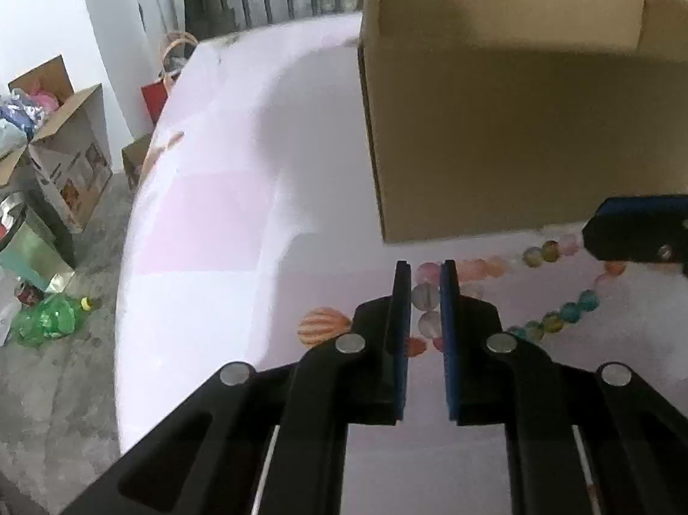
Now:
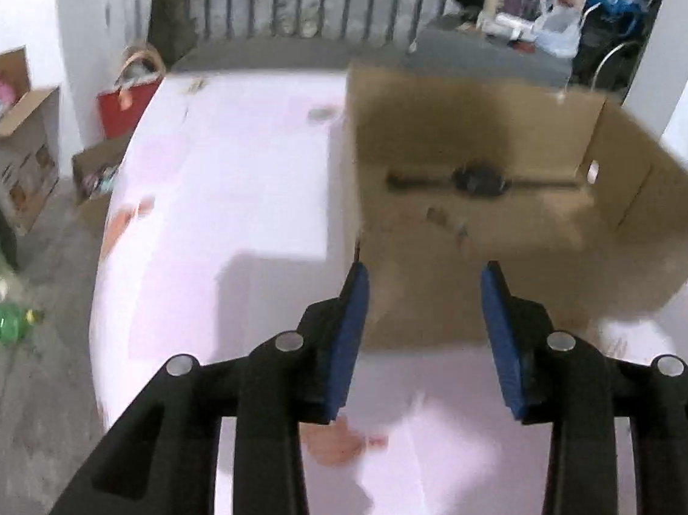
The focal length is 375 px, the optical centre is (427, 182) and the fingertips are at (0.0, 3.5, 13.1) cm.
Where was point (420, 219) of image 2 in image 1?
[458, 100]
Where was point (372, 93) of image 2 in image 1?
out of view
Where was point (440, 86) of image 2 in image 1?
out of view
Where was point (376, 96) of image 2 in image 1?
out of view
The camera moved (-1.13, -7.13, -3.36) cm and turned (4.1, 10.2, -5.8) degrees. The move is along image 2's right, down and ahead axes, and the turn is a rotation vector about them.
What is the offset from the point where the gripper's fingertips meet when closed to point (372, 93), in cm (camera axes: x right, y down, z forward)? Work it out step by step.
Same point in image 1: out of view, so can't triangulate
Depth by eye ≈ 34.6 cm
Right of the camera ≈ -5.2 cm
Down from the camera ≈ -8.5 cm
Offset = (right, down, depth) − fingertips = (-5.2, -8.5, 34.6) − (0.0, 3.5, 13.1) = (-5.2, -12.0, 21.5) cm
Would the fingertips close on that exact spot? no
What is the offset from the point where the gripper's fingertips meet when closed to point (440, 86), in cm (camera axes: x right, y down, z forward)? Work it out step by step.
Same point in image 1: out of view, so can't triangulate
Depth by eye ≈ 35.5 cm
Right of the camera = (x − centre x) × depth / focal length = (440 − 427) × 35.5 / 375 = 1.2 cm
Down from the camera = (y − centre y) × depth / focal length = (86 − 182) × 35.5 / 375 = -9.1 cm
Offset = (right, down, depth) − fingertips = (1.2, -9.1, 35.5) − (0.0, 3.5, 13.1) = (1.2, -12.6, 22.4) cm
Would the fingertips close on that exact spot? no
